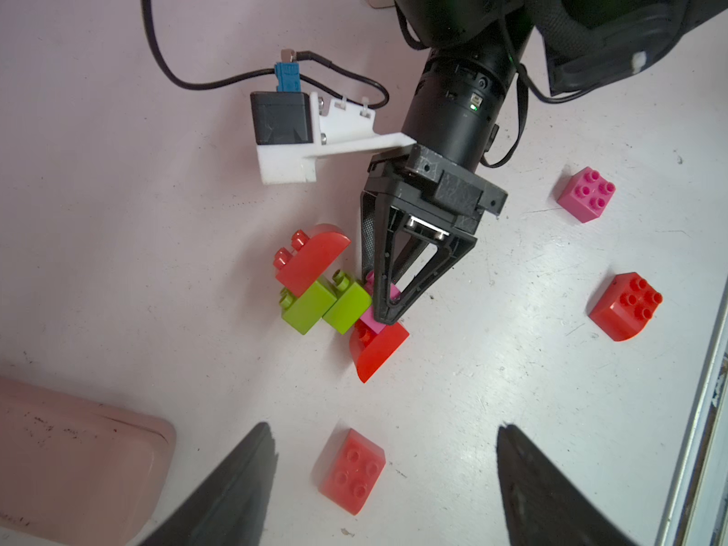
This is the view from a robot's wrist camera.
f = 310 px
### Does a 55 mm opening suffice to grasp the red four-stud plastic brick located at 361,461 across its width?
Yes

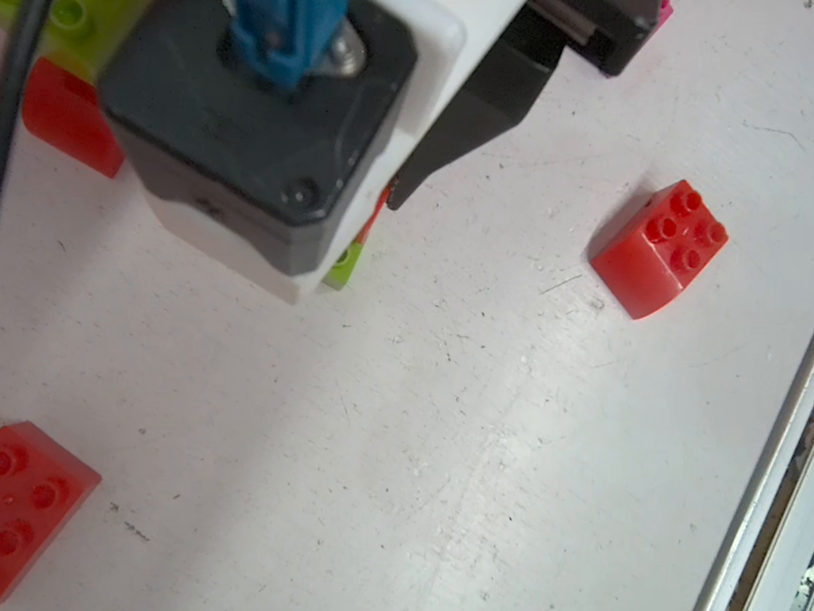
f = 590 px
### Does a 15 mm opening suffice to grasp the red rounded lego brick located at 664,247 across its width?
No

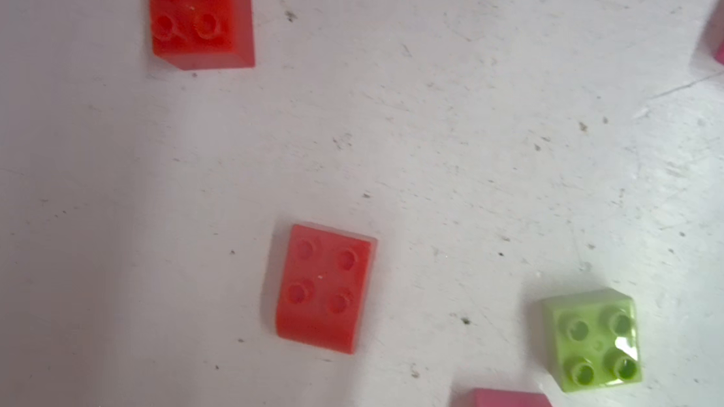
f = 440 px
### Does a 80 mm opening suffice to grasp the lime green brick located at 590,320 across its width?
Yes

